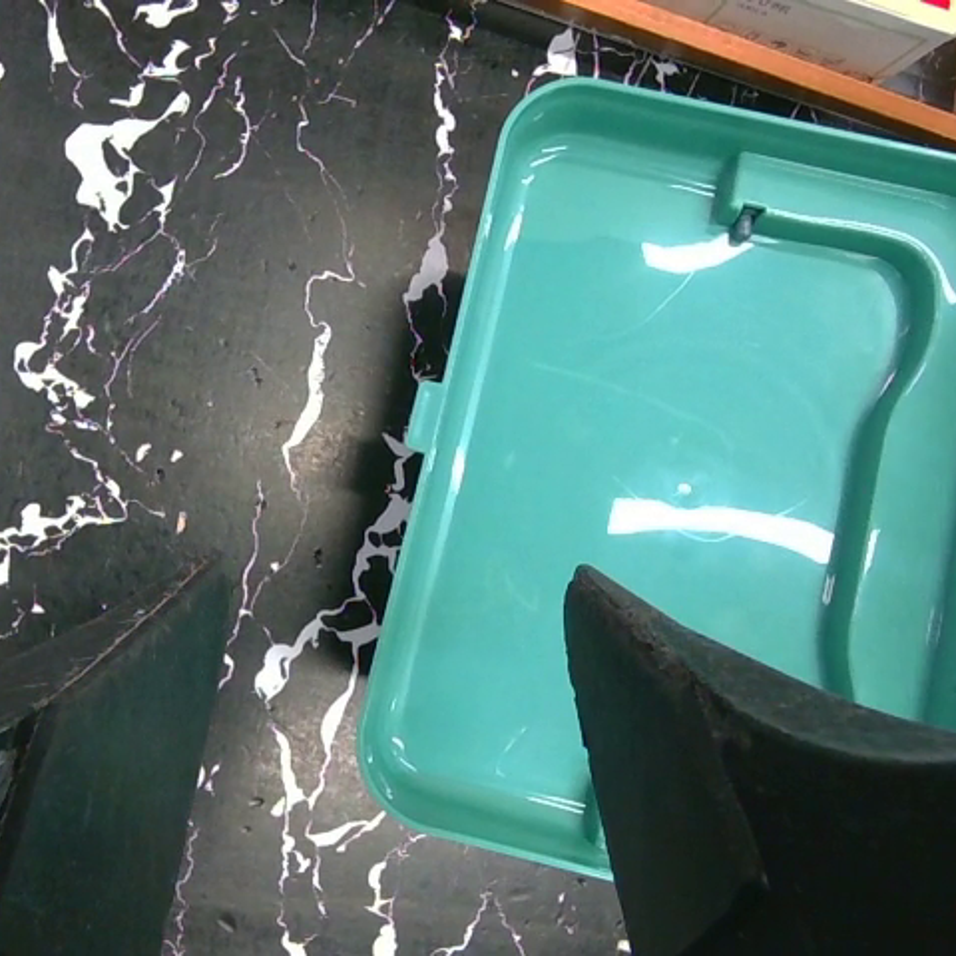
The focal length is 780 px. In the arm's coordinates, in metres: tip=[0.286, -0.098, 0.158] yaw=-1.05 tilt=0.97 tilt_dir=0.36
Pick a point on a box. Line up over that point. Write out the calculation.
Box: pixel (861, 38)
Going straight down, the gripper lands at: (312, 563)
Offset right in the image ≈ 0.202 m
Offset up in the image ≈ 0.201 m
Image right, in the arm's axes = (cos(yaw), sin(yaw)) = (cos(-1.05), sin(-1.05)) = (0.498, -0.867)
Image up, in the arm's axes = (-sin(yaw), cos(yaw)) = (0.867, 0.498)
Move = offset right × image right + offset up × image up = 0.202 × (0.498, -0.867) + 0.201 × (0.867, 0.498) = (0.275, -0.075) m
Target = tip + move = (0.286, -0.098) + (0.275, -0.075) = (0.561, -0.173) m
Distance to move = √(0.275² + (-0.075)²) = 0.285 m
Already lined up (within 0.02 m)? 0.285 ≥ 0.02, so no
